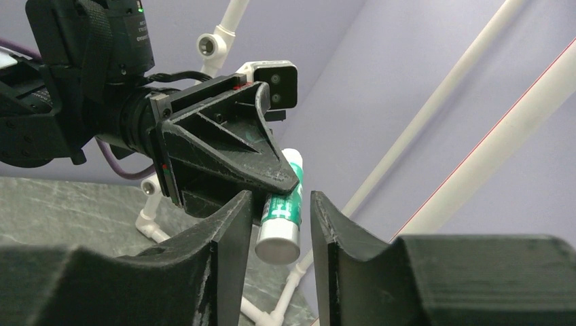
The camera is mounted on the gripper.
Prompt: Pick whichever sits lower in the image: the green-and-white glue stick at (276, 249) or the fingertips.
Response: the green-and-white glue stick at (276, 249)

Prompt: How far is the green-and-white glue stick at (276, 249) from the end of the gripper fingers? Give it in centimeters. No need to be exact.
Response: 3

